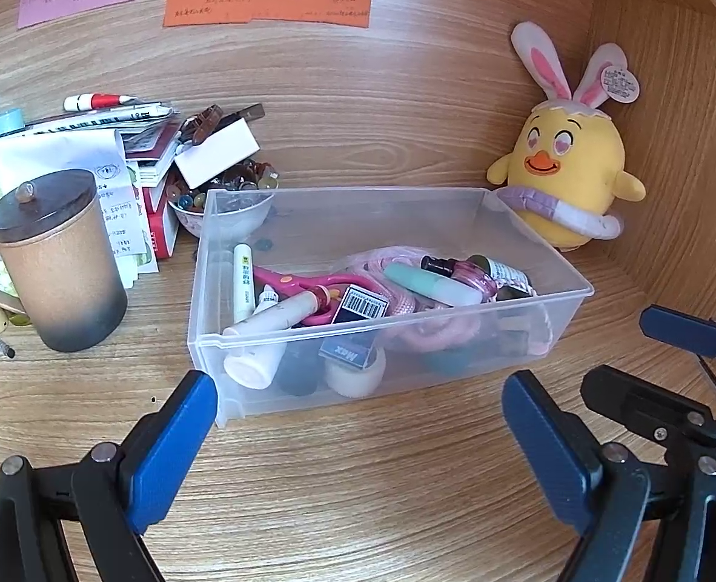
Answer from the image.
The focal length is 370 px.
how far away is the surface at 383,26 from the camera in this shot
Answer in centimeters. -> The surface at 383,26 sits about 32.0cm away.
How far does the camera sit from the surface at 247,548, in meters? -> 0.151m.
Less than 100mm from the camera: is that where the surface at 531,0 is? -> No
